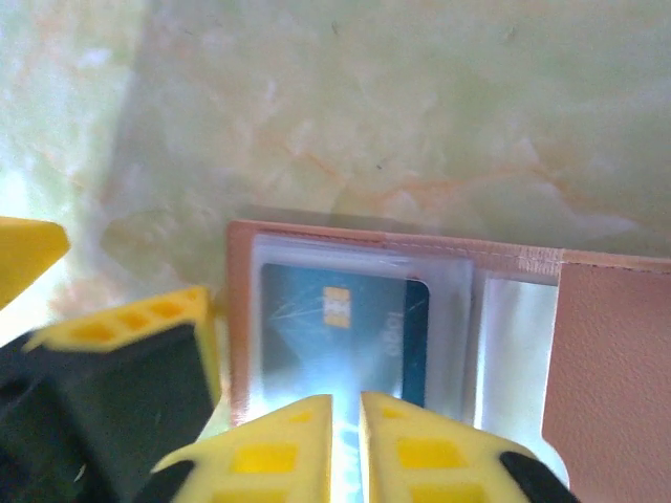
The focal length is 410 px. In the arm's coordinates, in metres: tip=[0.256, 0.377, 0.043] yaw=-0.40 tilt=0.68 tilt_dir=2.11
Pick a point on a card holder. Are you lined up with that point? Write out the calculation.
Card holder: pixel (604, 325)
Spot straight below the gripper: (383, 386)
Offset right in the image ~ 0.048 m
Offset up in the image ~ 0.019 m
Image right, in the arm's axes = (cos(yaw), sin(yaw)) = (cos(-0.40), sin(-0.40)) = (0.921, -0.389)
Image up, in the arm's axes = (-sin(yaw), cos(yaw)) = (0.389, 0.921)
Move = offset right * image right + offset up * image up = 0.048 * (0.921, -0.389) + 0.019 * (0.389, 0.921) = (0.052, -0.001) m
Goal = tip + move = (0.256, 0.377) + (0.052, -0.001) = (0.308, 0.376) m
Distance to move = sqrt(0.052**2 + (-0.001)**2) = 0.052 m
Lined up (within 0.02 m)? 0.052 >= 0.02, so no
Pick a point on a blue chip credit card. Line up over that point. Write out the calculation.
Blue chip credit card: pixel (343, 334)
Spot straight below the gripper: (383, 386)
Offset right in the image ~ -0.012 m
Offset up in the image ~ 0.012 m
Image right, in the arm's axes = (cos(yaw), sin(yaw)) = (cos(-0.40), sin(-0.40)) = (0.921, -0.389)
Image up, in the arm's axes = (-sin(yaw), cos(yaw)) = (0.389, 0.921)
Move = offset right * image right + offset up * image up = -0.012 * (0.921, -0.389) + 0.012 * (0.389, 0.921) = (-0.006, 0.016) m
Goal = tip + move = (0.256, 0.377) + (-0.006, 0.016) = (0.250, 0.393) m
Distance to move = sqrt((-0.006)**2 + 0.016**2) = 0.017 m
Lined up before the move (within 0.02 m)? 0.017 < 0.02, so yes
